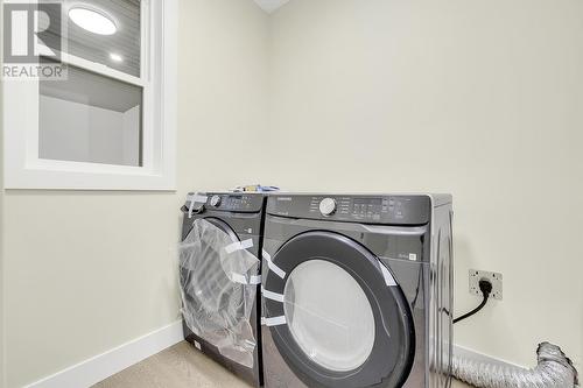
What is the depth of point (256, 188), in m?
1.406
